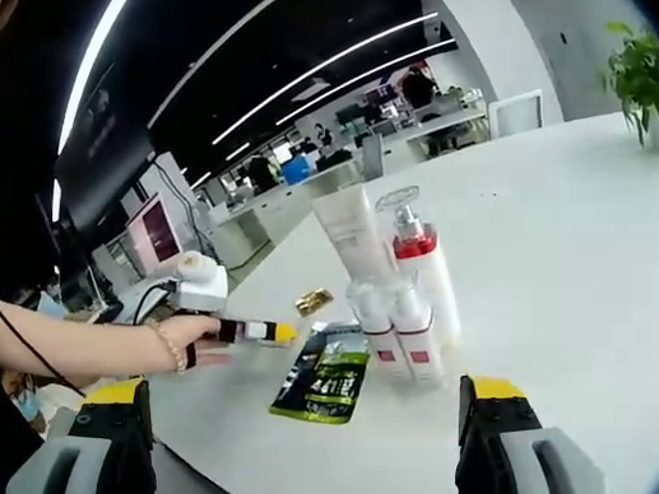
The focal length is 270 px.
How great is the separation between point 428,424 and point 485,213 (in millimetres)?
409

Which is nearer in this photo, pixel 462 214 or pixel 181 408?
pixel 181 408

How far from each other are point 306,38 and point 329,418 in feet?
14.615

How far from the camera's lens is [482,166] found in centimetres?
69.0

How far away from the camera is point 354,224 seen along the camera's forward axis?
239mm

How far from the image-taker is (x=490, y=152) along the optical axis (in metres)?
0.769

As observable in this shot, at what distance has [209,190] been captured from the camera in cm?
507.7

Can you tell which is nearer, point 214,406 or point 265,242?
point 214,406

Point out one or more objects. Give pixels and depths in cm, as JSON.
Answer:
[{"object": "flat pouch", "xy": [324, 383], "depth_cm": 28.7}]

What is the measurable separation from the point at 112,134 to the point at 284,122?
217.03 inches

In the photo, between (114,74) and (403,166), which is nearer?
(114,74)

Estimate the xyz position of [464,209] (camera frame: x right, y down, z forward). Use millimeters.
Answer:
(284, -81, 513)

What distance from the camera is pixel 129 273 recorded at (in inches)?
171.95

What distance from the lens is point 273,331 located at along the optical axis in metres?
0.358

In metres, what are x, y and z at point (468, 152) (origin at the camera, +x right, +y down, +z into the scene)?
(0.531, -0.363, 0.884)

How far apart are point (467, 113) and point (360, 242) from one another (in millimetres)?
2815

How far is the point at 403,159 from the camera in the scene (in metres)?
2.310

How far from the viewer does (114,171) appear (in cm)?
57.3
